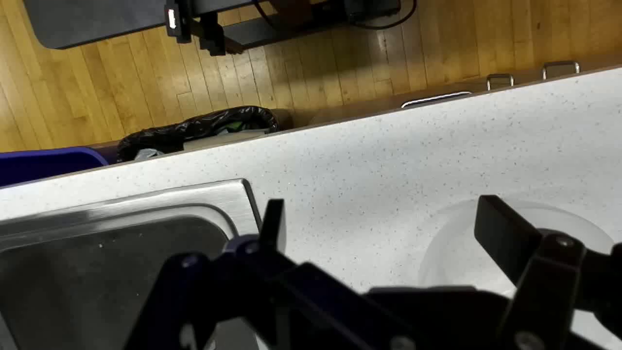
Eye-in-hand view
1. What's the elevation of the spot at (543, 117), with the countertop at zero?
Its height is 0 mm.
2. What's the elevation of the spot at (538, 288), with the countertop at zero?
It's 334 mm up.
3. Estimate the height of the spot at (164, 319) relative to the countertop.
It's 341 mm up.
